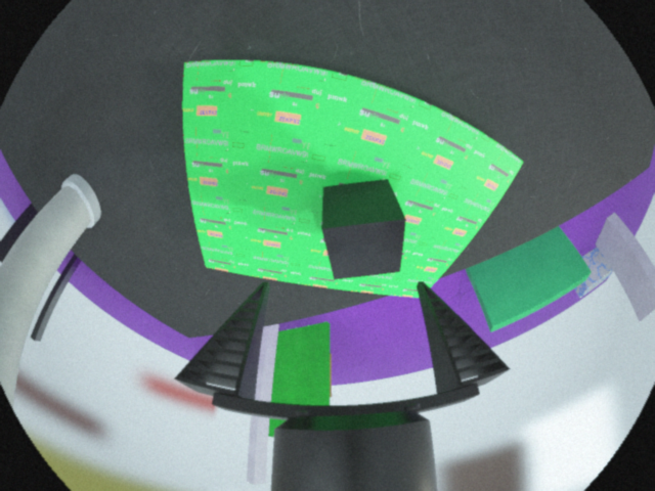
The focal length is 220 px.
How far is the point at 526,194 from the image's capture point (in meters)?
0.19

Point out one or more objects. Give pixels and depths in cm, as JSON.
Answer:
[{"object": "cube", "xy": [362, 228], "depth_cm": 11.6}, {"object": "box", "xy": [313, 143], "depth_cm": 12.7}]

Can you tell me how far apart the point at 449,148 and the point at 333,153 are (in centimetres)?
8.0

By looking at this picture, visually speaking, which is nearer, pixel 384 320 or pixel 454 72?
pixel 454 72

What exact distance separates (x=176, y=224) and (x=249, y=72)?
20.9 centimetres

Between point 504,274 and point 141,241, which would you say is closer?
point 141,241

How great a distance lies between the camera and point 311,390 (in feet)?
4.58

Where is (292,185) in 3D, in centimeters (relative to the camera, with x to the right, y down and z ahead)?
(-2.5, -4.2, 14.8)

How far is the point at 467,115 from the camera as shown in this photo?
0.462 feet

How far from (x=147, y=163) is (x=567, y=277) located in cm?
175.5

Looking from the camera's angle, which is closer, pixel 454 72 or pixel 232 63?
pixel 232 63

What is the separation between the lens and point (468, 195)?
150 millimetres

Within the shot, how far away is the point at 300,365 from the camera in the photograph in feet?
5.20

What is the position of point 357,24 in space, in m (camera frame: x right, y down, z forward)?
(0.021, -0.156, 0.098)

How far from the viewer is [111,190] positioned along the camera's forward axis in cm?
18.3

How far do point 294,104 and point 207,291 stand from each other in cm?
32.8

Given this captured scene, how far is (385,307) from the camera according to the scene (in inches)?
63.27

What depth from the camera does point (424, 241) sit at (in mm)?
186
